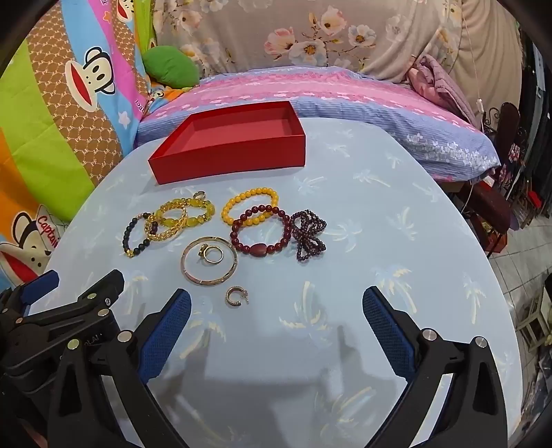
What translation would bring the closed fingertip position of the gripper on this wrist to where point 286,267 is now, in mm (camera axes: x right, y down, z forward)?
(7, -4, 65)

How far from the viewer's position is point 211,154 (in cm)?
28.1

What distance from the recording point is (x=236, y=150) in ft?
0.92

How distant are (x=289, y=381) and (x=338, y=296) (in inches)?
3.19

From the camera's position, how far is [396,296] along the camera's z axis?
0.16 metres

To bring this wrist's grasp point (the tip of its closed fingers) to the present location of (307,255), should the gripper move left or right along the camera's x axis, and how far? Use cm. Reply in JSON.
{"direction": "right", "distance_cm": 2.7}

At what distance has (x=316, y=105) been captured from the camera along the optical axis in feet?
1.58

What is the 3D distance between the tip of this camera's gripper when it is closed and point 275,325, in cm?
4.7

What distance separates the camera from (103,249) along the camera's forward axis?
22.2 cm

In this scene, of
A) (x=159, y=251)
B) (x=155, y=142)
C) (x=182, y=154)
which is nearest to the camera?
(x=159, y=251)

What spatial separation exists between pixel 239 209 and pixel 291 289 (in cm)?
11.9

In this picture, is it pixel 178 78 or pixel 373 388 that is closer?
pixel 373 388

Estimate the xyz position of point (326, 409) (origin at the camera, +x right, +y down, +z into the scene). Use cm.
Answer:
(3.5, 12.5, 10.8)

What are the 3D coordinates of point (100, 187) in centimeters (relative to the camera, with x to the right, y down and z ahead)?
(-38.7, -9.7, 34.3)

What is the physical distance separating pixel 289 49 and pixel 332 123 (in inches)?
36.12

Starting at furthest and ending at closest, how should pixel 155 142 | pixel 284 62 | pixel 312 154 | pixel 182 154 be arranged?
1. pixel 284 62
2. pixel 155 142
3. pixel 312 154
4. pixel 182 154

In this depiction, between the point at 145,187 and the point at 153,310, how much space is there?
235 millimetres

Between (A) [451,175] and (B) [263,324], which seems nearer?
(B) [263,324]

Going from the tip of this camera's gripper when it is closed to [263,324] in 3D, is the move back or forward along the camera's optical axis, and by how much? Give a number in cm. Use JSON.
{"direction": "forward", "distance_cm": 2.9}

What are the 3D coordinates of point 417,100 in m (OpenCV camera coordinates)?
(0.650, -0.610, 0.688)

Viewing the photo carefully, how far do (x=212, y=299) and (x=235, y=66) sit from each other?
4.380 ft

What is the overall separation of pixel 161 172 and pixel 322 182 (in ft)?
0.80

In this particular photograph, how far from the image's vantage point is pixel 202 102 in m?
0.55

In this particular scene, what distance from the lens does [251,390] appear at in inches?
4.83

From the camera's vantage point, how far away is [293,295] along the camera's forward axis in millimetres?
175

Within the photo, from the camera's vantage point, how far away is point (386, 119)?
0.47 meters

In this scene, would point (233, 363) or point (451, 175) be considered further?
point (451, 175)
